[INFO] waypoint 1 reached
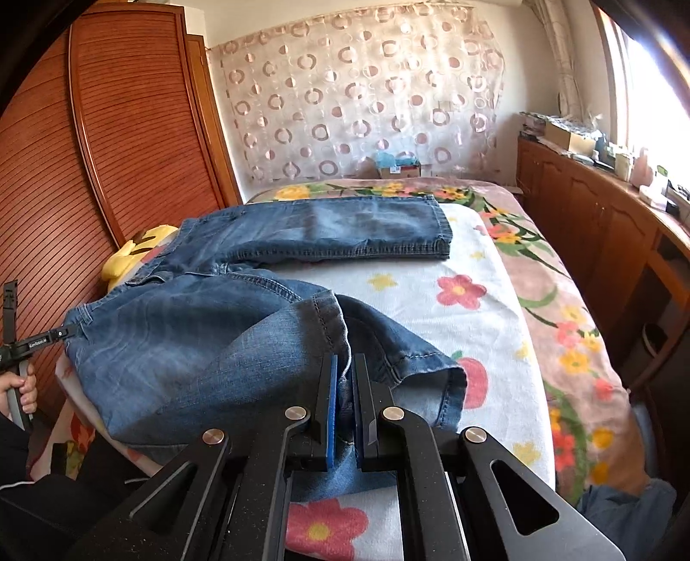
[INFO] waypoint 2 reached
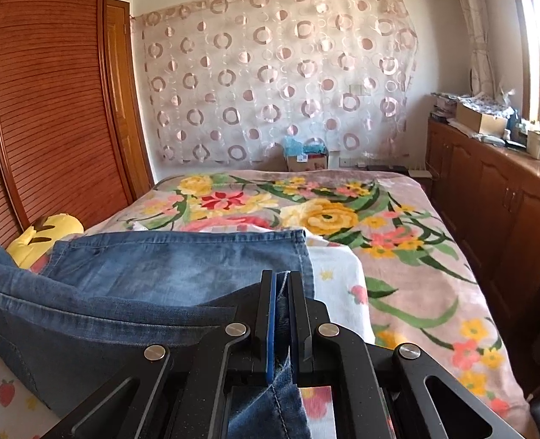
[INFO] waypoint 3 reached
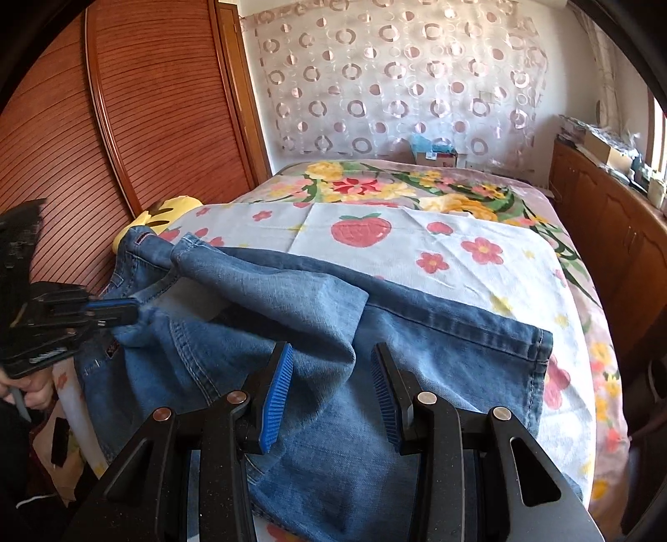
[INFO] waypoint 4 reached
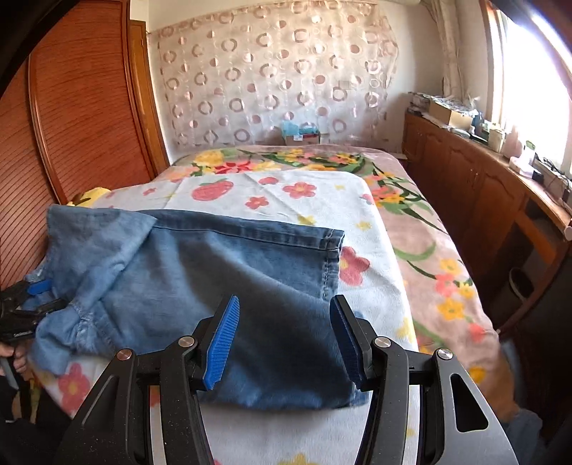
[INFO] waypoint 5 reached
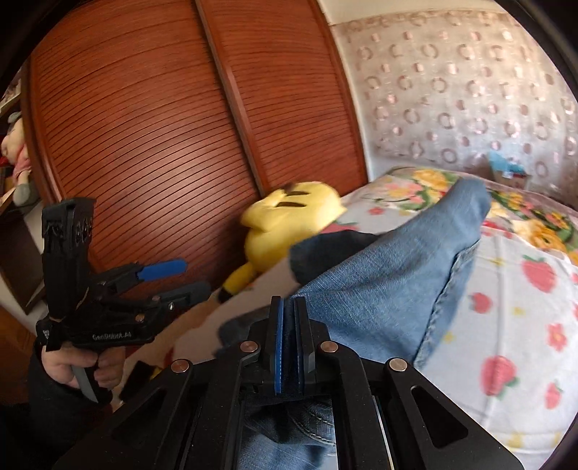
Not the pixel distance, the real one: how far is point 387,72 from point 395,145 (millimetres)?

about 721 mm

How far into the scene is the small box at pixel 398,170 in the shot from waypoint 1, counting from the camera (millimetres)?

about 1783 mm

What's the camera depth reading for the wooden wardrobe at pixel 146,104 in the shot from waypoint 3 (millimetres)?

about 589 mm

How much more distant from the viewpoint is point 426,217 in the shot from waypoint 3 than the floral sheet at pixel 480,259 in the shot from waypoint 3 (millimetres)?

about 77 mm

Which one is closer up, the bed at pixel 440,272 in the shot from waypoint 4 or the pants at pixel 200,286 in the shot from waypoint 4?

the pants

